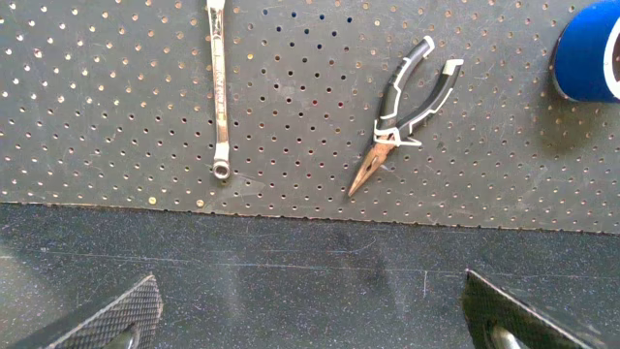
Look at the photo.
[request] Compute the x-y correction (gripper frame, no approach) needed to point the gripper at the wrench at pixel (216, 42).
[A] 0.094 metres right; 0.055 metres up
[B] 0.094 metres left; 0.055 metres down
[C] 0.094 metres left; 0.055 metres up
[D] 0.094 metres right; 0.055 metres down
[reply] [C]
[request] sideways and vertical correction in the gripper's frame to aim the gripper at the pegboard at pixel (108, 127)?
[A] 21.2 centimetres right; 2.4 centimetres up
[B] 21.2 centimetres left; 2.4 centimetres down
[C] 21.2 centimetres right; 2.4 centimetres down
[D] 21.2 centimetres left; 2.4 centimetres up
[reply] [B]
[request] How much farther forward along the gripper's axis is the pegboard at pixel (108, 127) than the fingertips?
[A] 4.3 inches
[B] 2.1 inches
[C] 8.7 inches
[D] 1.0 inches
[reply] [C]
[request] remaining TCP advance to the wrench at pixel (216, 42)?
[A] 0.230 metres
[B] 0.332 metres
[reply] [A]
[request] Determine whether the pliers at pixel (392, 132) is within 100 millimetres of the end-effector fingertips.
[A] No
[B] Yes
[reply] [A]
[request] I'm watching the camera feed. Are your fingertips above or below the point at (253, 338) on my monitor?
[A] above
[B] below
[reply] [A]
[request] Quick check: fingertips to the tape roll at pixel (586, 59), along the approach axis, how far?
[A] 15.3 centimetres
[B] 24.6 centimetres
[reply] [B]
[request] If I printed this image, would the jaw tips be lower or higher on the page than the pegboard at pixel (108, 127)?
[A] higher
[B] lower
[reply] [B]
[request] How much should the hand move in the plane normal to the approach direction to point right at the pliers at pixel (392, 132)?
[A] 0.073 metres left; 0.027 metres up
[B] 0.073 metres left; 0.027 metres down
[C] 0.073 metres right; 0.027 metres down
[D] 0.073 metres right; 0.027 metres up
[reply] [C]
